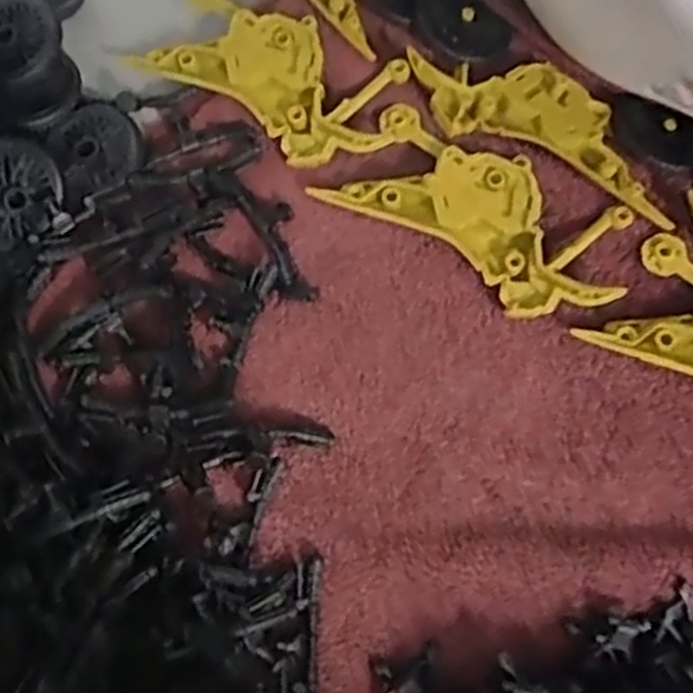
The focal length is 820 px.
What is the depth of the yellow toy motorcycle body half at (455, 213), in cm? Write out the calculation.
Edges: (308, 189), (625, 291)
Real size ~ 11.6 cm
Size in pixels = sqrt((625 - 308)**2 + (291 - 189)**2) = 333 px
Distance = focal length * real size / size in pixels = 820 * 11.6 / 333 = 28.6 cm
